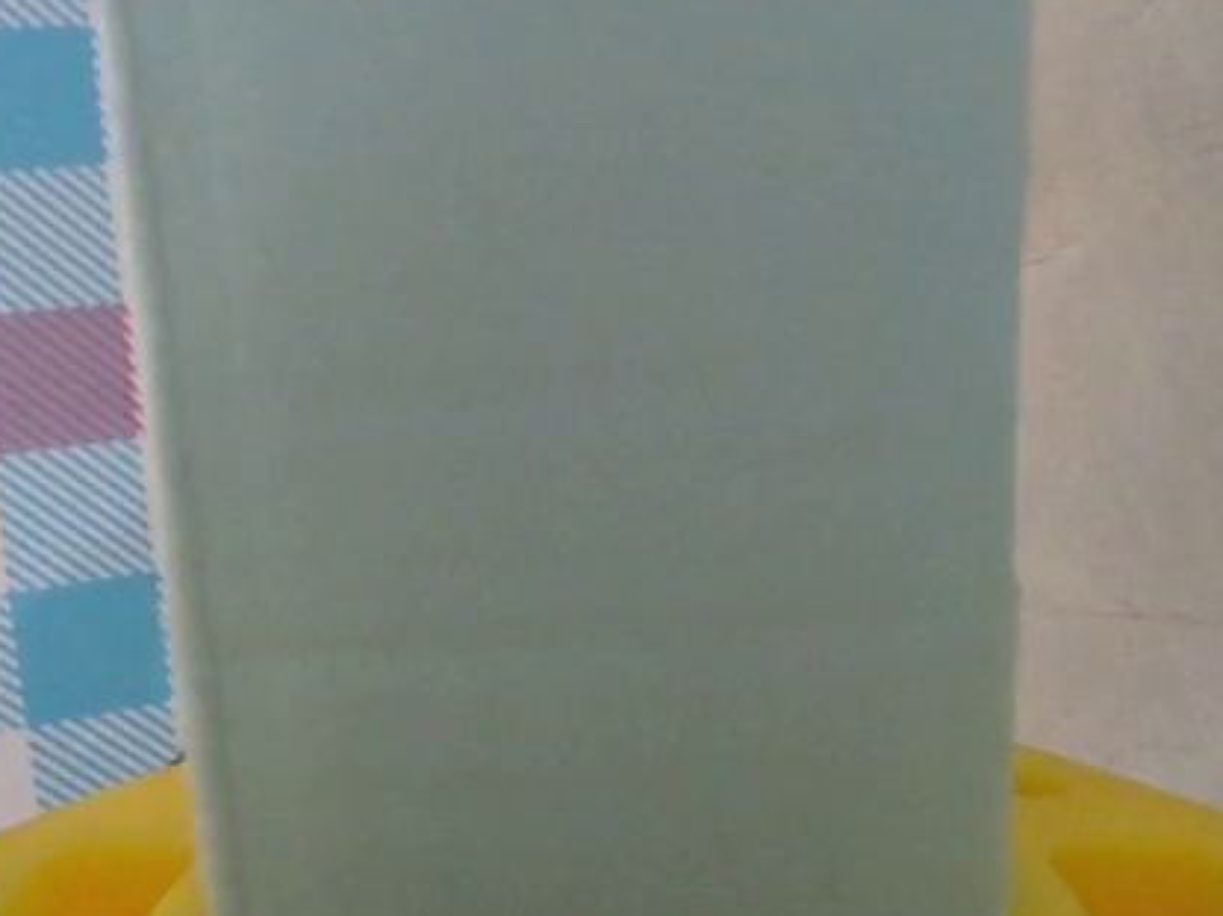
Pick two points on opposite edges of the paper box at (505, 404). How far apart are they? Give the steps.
Physical span ≈ 4.2 cm
Endpoints: (148, 404), (1015, 404)
Apparent span = 1015 - 148 = 867 px
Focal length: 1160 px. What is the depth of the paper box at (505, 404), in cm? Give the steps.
Distance from the camera = focal length * physical span / apparent span = 1160 * 4.2 / 867 = 5.6 cm
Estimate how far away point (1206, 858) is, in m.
0.07
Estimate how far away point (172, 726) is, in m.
0.75
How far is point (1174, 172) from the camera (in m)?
0.22
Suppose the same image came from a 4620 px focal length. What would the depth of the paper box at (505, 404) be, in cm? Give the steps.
Distance from the camera = focal length * physical span / apparent span = 4620 * 4.2 / 867 = 22.4 cm
